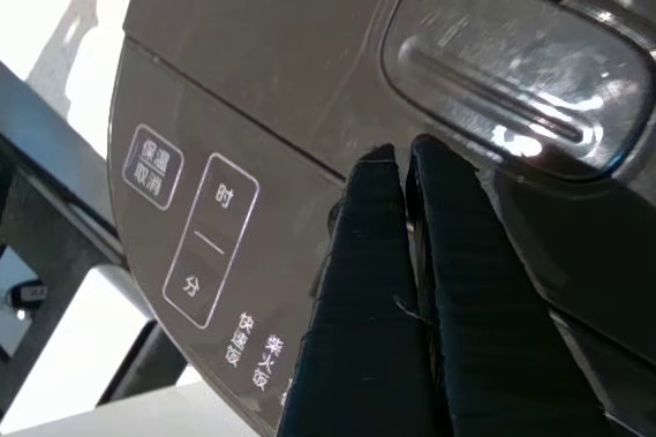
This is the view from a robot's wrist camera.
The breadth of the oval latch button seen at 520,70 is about 3.0 centimetres.
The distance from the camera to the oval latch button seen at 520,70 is 14.5 centimetres.
